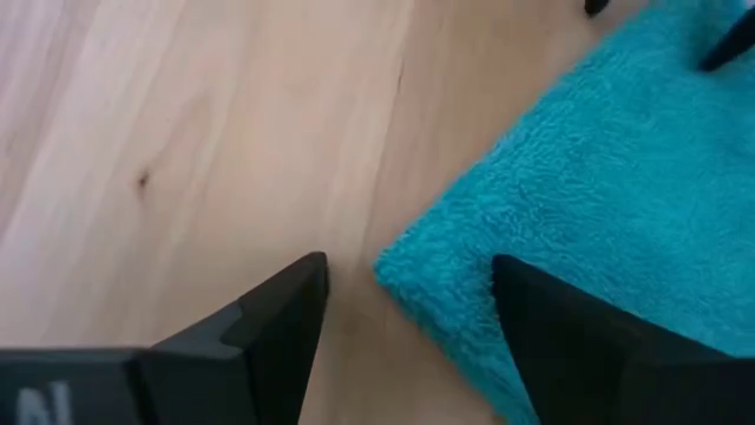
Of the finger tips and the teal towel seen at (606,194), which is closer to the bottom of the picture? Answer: the finger tips
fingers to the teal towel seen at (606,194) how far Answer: about 0.064 meters
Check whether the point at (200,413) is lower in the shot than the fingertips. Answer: yes
